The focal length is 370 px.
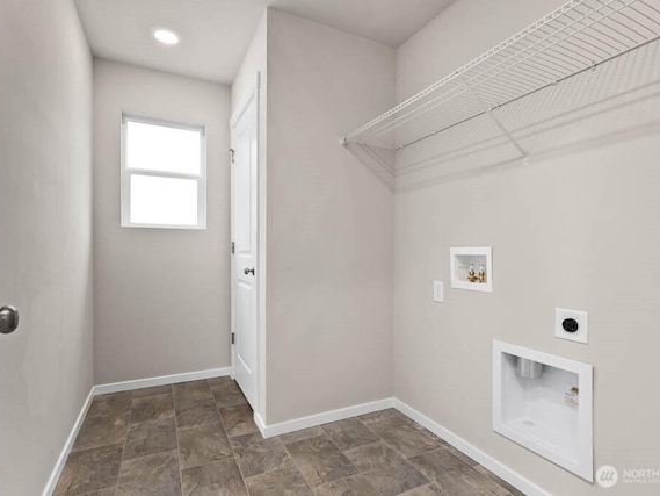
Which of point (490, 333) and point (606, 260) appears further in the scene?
point (490, 333)

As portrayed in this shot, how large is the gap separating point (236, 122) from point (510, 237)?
7.34 ft

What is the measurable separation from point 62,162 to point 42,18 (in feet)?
2.15

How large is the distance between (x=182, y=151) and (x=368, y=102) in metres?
1.65

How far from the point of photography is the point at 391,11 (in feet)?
7.11

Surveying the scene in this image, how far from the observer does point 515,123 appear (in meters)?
1.72

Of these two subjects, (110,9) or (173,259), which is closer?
(110,9)

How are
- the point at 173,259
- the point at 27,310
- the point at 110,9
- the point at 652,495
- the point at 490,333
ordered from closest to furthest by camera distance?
the point at 652,495 < the point at 27,310 < the point at 490,333 < the point at 110,9 < the point at 173,259

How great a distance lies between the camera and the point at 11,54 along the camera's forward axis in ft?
4.24

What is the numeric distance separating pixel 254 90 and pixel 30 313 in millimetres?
1703

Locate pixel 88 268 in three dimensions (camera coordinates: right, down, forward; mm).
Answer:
(-1700, 147, 2634)

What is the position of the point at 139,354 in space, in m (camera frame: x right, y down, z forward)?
(-1.50, 0.84, 2.94)

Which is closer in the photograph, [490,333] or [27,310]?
[27,310]

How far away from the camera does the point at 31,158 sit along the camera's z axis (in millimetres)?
1511

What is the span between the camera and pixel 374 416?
2.41m

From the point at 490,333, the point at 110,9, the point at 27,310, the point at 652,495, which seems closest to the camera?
the point at 652,495

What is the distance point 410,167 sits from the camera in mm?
2421

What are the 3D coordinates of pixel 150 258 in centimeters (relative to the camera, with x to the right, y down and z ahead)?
(-142, 8, 295)

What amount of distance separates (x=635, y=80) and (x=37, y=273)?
7.99 feet

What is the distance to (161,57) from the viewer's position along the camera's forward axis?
2775mm

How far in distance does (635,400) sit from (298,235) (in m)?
1.72

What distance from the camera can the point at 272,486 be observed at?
1738 mm

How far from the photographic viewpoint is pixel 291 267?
7.34 ft
